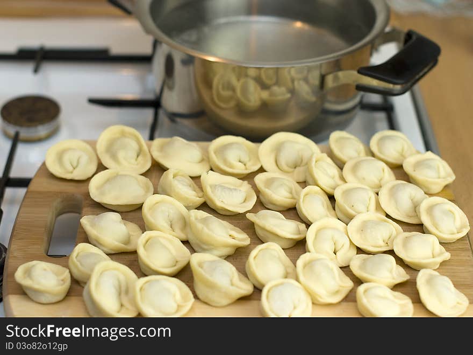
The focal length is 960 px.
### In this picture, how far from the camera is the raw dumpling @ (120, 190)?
73.5 cm

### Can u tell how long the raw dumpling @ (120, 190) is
4.9 cm

